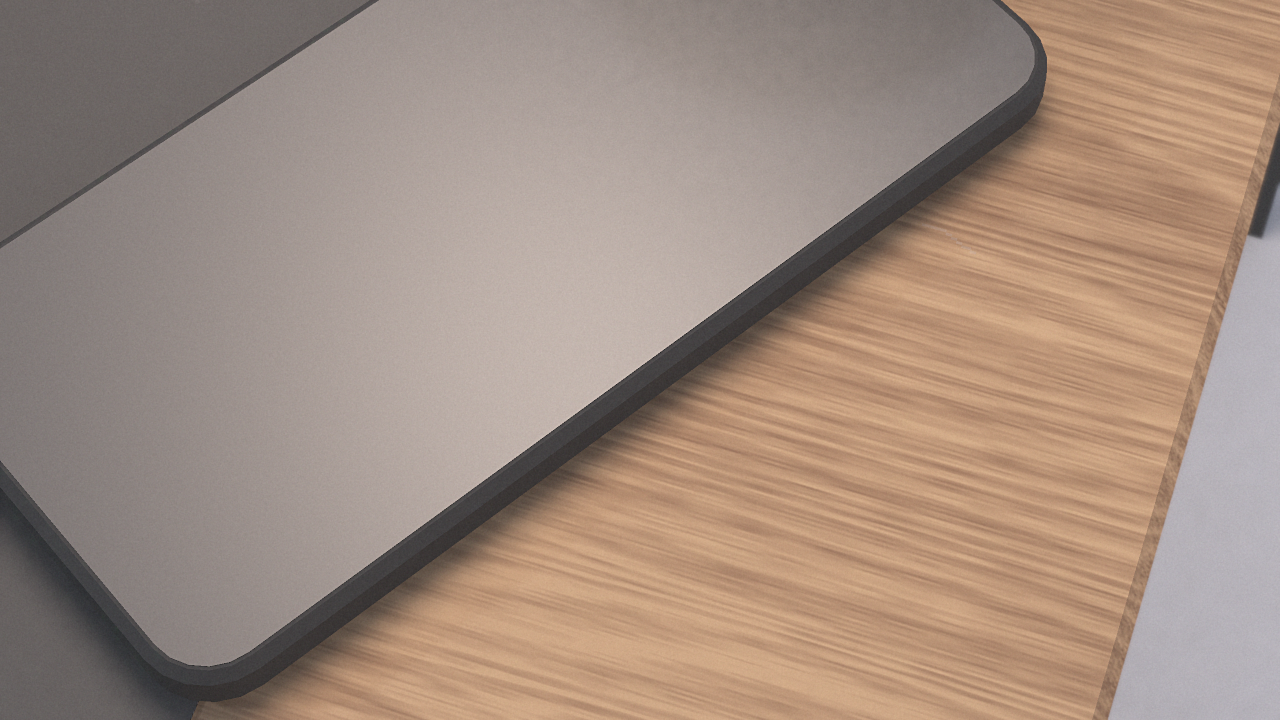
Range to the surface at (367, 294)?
about 42.4 cm
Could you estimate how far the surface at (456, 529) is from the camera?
about 40.9 cm
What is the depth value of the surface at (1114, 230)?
about 43.9 cm
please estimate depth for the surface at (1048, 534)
about 41.5 cm
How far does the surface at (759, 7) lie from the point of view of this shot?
about 44.9 cm
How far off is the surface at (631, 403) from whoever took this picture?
about 42.0 cm
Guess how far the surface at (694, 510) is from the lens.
about 41.7 cm
